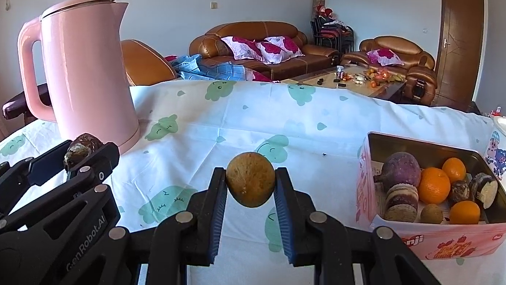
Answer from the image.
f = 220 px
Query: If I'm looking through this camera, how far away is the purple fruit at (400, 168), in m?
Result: 0.192
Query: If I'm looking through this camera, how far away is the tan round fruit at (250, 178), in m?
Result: 0.107
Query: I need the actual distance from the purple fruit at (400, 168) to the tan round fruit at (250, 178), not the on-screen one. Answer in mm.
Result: 182
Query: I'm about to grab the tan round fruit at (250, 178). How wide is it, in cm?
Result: 2.5
